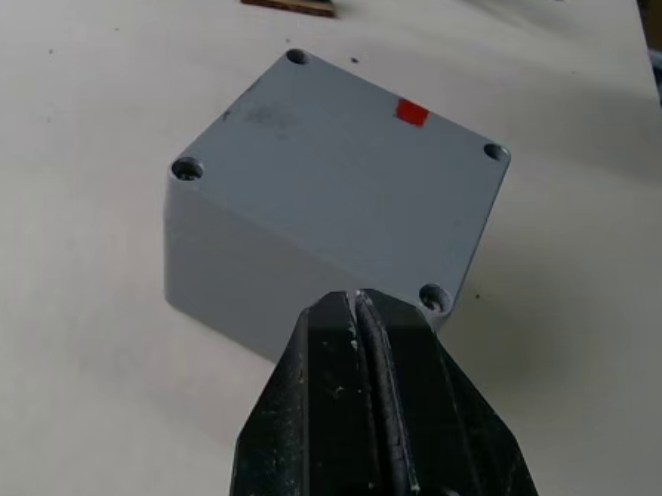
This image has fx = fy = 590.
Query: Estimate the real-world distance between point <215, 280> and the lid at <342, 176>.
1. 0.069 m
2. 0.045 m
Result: 2.
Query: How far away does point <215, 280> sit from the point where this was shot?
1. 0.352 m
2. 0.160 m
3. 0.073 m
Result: 2.
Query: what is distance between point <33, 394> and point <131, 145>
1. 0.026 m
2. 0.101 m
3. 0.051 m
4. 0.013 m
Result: 2.
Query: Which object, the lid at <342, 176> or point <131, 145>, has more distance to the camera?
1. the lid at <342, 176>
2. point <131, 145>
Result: 2.
